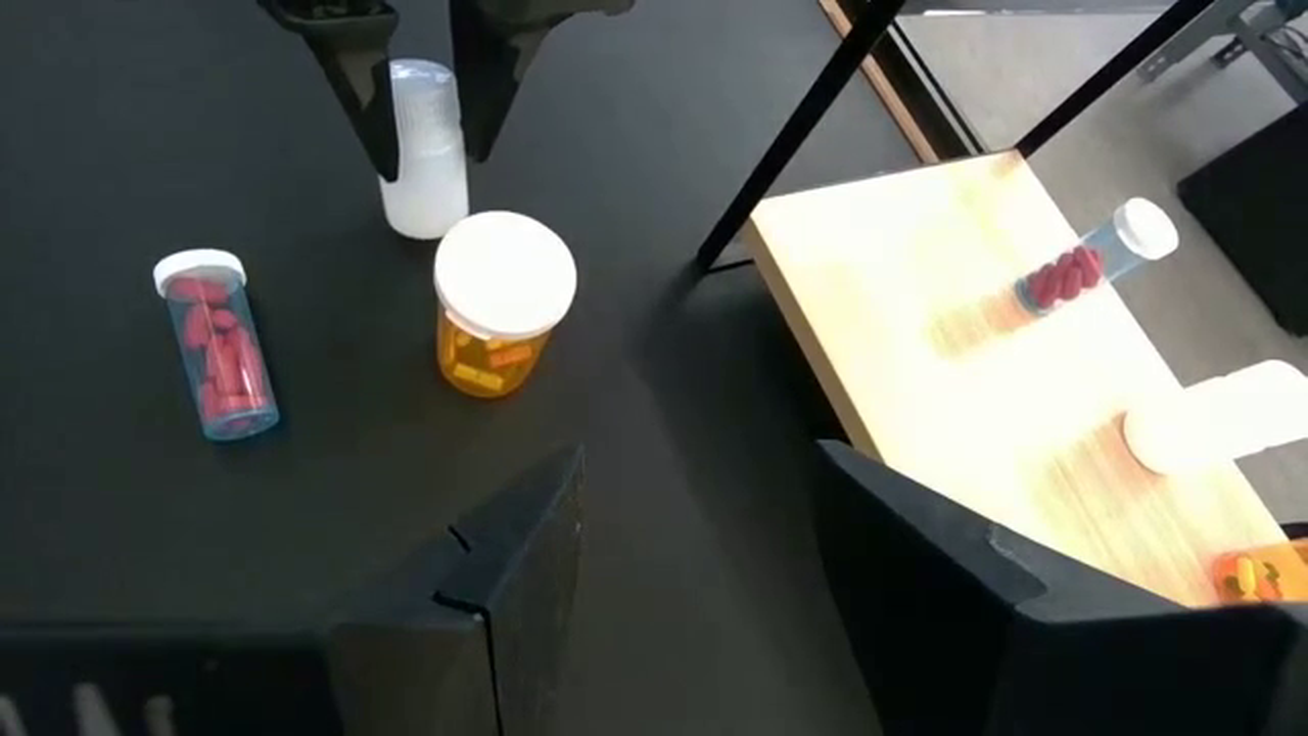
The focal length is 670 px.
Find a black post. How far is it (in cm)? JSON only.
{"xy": [847, 58], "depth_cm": 21.6}
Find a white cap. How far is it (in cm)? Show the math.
Location: (505, 268)
Edges: (434, 276), (575, 276)
Size in pixels = 575 - 434 = 141 px
True size ~ 4.4 cm
Depth = focal length * true size / size in pixels = 670 * 4.4 / 141 = 20.9 cm
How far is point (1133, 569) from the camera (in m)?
0.28
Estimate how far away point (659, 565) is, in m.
0.26
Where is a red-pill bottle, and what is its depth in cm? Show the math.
Location: (197, 274)
Edges: (191, 250), (250, 435)
Size in pixels = sqrt((250 - 191)**2 + (435 - 250)**2) = 194 px
True size ~ 6.6 cm
Depth = focal length * true size / size in pixels = 670 * 6.6 / 194 = 22.8 cm
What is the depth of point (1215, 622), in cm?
4.0
